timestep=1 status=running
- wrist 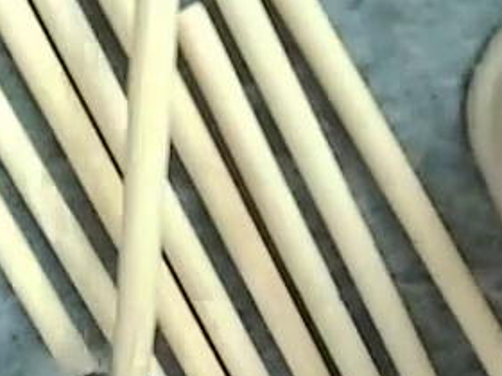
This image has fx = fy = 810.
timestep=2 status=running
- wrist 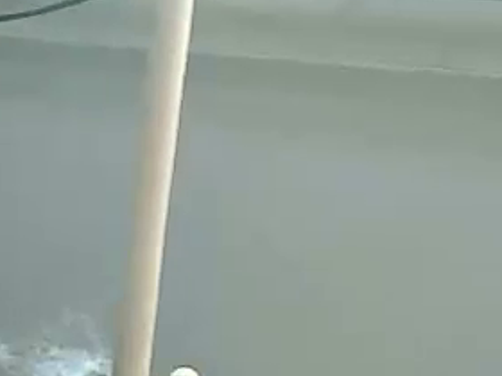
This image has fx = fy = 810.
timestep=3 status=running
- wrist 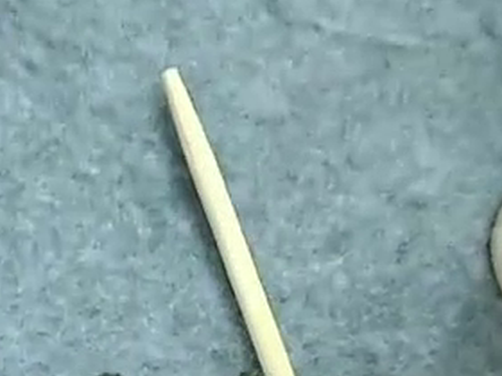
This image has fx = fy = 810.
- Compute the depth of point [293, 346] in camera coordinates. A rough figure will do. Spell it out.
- One hundred sixty-eight millimetres
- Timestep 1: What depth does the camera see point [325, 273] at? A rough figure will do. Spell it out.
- One hundred thirty-six millimetres
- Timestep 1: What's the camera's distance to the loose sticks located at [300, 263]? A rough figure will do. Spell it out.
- One hundred thirty-four millimetres
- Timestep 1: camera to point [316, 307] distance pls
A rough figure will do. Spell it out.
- One hundred thirty-six millimetres
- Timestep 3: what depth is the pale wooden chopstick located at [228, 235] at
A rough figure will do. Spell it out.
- One hundred sixty-six millimetres
